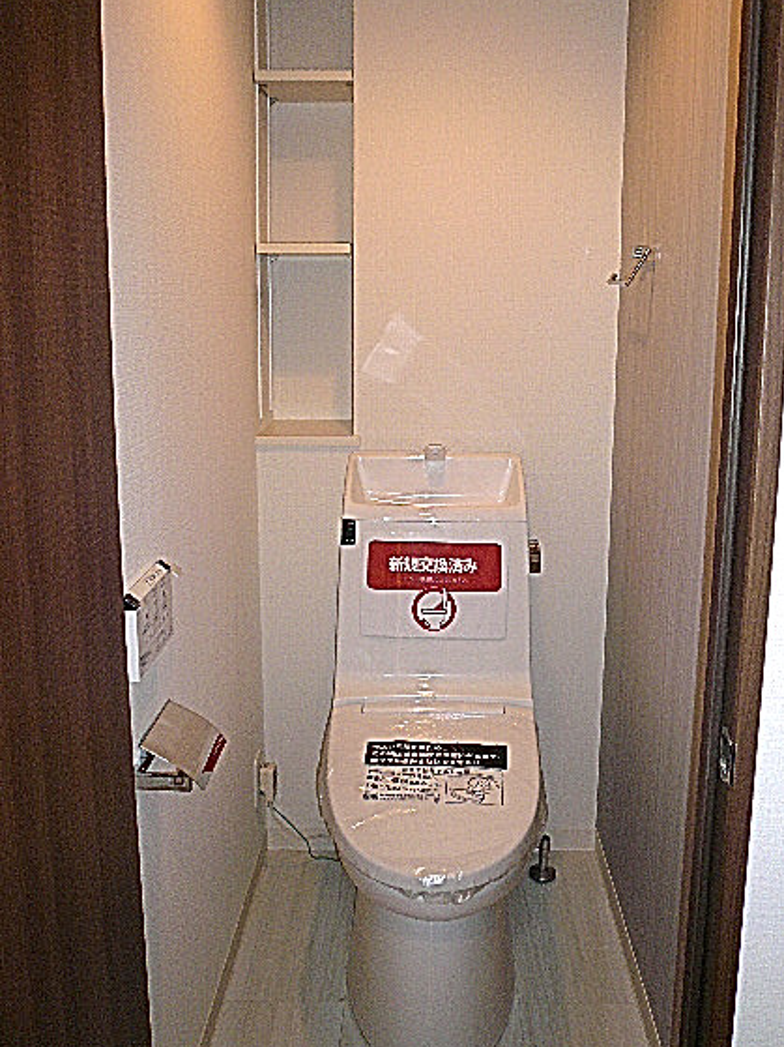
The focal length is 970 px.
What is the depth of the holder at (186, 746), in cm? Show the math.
Edges: (185, 706), (138, 790)
Real size ≈ 13.6 cm
Size in the image = √((185 − 138)² + (790 − 706)²) = 96 px
Depth = focal length × real size ÷ size in the image = 970 × 13.6 ÷ 96 = 137.4 cm
